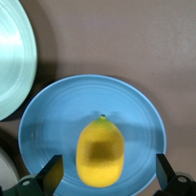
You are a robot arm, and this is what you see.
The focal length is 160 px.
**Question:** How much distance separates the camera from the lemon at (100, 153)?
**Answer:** around 6.8 inches

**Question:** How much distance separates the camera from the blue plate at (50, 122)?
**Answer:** around 8.6 inches

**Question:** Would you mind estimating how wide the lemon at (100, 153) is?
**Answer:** around 2.2 inches

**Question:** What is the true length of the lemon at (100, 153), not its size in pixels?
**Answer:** around 3.4 inches

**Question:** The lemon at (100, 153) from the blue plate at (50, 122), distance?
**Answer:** around 3.6 inches

